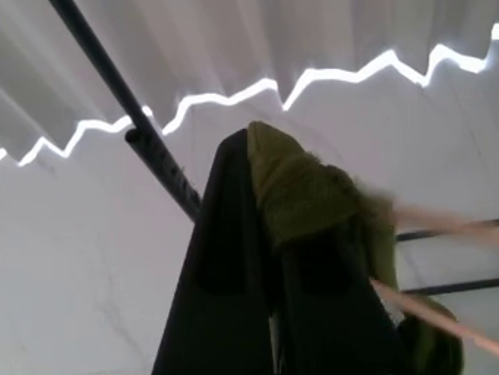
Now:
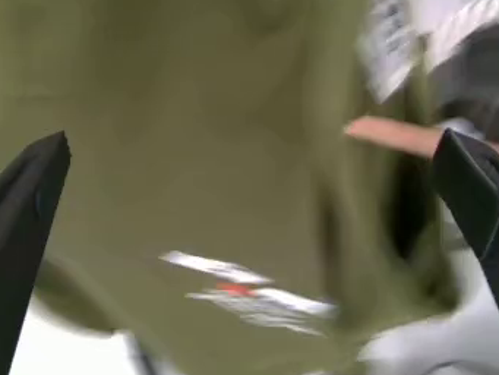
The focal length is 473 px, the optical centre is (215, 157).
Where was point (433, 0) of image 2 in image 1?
out of view
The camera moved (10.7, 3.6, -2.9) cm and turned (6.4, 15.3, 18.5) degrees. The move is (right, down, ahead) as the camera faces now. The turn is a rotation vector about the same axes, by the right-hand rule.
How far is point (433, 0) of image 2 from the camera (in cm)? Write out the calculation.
In image 1: out of view, so can't triangulate
Depth by eye ≈ 160.3 cm
